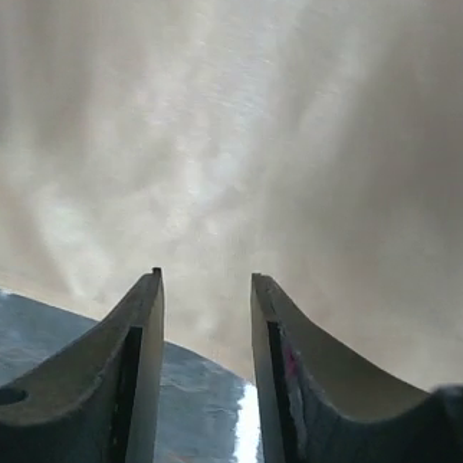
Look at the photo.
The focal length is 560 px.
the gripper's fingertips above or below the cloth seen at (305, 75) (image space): below
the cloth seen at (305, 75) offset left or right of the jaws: right: 3 cm
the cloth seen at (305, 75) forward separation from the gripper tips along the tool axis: 5 cm
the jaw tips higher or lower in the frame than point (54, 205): lower
